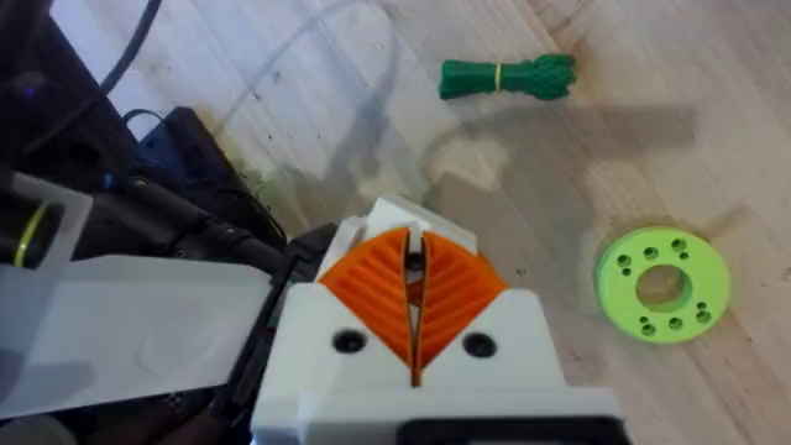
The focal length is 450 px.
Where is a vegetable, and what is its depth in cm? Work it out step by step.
Position in the image: (507, 77)
Endpoints: (439, 77), (575, 77)
Apparent span = 575 − 439 = 136 px
Real span ≈ 9.6 cm
Distance = focal length × real span ÷ apparent span = 450 × 9.6 ÷ 136 = 31.8 cm
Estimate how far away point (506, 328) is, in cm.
12.3
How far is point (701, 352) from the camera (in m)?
0.35
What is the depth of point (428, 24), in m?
0.35
